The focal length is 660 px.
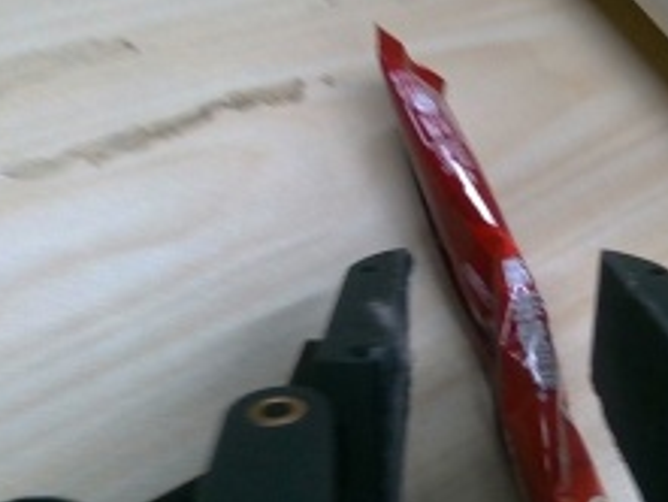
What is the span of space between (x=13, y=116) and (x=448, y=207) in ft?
0.299

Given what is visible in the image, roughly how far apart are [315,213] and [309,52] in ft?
0.139

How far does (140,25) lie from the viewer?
0.509 feet

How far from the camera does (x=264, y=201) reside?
0.448 feet

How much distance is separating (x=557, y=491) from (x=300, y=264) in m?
0.067

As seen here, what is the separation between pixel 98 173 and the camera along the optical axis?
137mm

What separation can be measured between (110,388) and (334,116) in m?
0.071

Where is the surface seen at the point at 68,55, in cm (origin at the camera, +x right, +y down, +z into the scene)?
(-5.5, -4.1, 15.0)

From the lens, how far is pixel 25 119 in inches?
5.60

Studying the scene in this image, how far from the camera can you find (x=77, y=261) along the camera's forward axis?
0.424 ft

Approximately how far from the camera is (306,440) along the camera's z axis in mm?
65

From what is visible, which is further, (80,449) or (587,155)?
(587,155)

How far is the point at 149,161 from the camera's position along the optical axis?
0.139 meters

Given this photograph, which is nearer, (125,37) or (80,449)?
(80,449)

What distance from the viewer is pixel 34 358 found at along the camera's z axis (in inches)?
4.76

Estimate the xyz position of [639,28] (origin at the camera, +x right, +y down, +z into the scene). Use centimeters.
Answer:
(8.2, -6.1, 16.7)

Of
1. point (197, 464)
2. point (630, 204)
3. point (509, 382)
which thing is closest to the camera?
point (509, 382)

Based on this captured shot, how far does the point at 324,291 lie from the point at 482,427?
3.9 cm

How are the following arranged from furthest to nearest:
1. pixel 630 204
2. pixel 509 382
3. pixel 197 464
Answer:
pixel 630 204 → pixel 197 464 → pixel 509 382

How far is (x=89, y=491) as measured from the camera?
0.366 ft

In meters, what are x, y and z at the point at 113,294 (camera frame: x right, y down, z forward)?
(-0.039, 0.008, 0.127)

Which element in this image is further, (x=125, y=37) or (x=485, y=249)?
(x=125, y=37)
